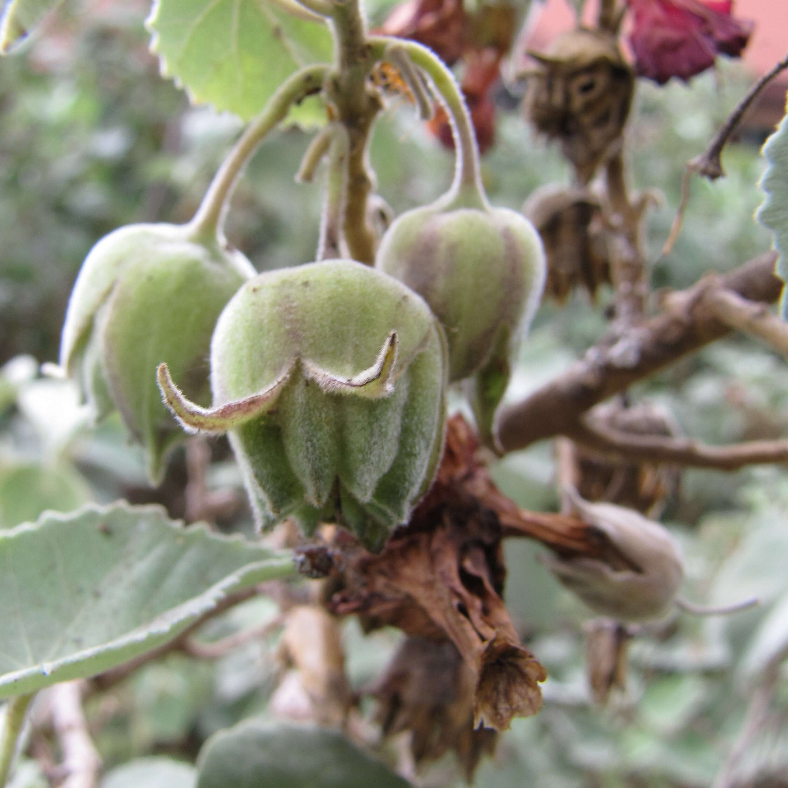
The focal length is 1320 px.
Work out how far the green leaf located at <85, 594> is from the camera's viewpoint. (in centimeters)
Roughly 12.0 cm
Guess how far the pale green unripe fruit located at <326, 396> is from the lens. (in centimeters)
Roughly 9.7 cm
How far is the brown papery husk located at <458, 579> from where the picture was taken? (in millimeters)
Roughly 106 mm
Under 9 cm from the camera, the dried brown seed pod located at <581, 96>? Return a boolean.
False
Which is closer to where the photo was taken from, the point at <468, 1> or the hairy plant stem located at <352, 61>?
The hairy plant stem located at <352, 61>
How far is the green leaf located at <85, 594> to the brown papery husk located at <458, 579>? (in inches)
Roughly 1.4 in
